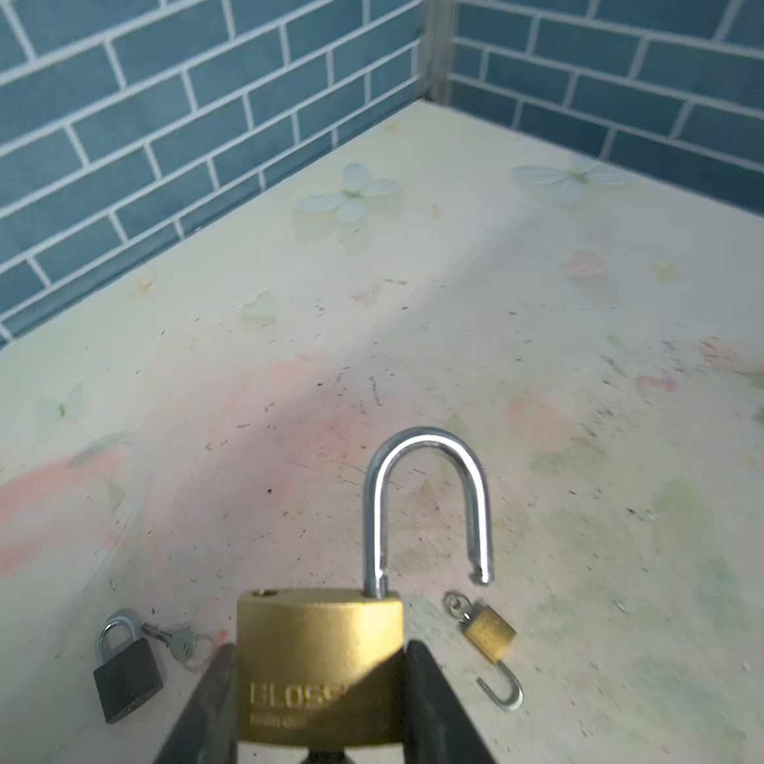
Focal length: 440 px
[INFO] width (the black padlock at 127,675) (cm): 4
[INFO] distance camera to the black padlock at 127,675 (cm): 25
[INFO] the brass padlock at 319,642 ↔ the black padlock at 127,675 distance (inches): 9
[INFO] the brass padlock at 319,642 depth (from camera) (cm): 9
